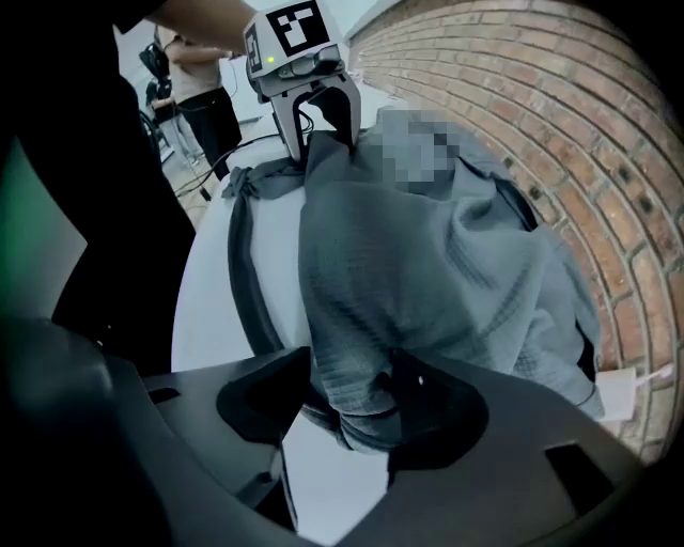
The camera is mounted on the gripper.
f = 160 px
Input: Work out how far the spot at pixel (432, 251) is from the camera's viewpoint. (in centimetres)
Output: Roughly 11.1cm
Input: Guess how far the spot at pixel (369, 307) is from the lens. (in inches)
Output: Roughly 3.8in
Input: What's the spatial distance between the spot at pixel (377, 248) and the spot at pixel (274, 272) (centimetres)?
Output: Roughly 9.0cm
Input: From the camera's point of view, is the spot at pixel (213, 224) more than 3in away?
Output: Yes
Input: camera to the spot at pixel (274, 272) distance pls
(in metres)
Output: Roughly 0.132m
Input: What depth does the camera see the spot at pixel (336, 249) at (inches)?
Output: Roughly 4.0in
